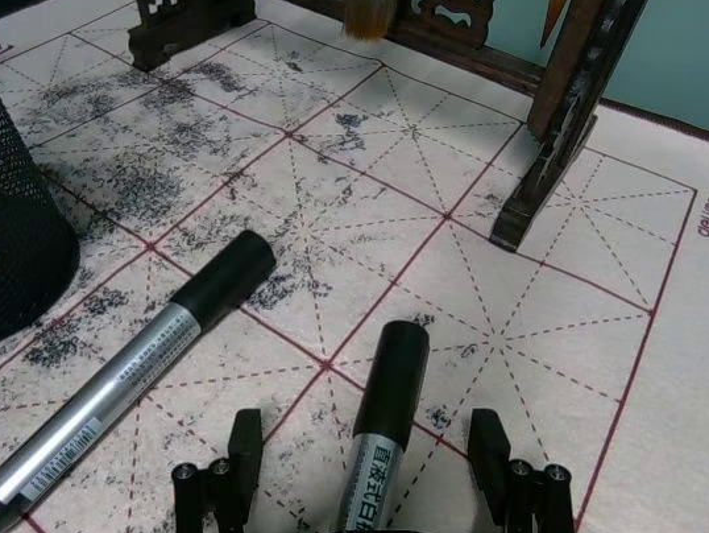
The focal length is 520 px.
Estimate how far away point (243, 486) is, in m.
0.14
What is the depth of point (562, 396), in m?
0.19
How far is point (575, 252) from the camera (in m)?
0.24
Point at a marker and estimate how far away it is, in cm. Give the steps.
Pixel: (223, 284)
Opposite edges: (101, 369), (134, 403)
Apparent size = √((134 − 101)² + (403 − 369)²) = 47 px
True size ≈ 1.7 cm
Depth = focal length × true size / apparent size = 520 × 1.7 / 47 = 18.8 cm
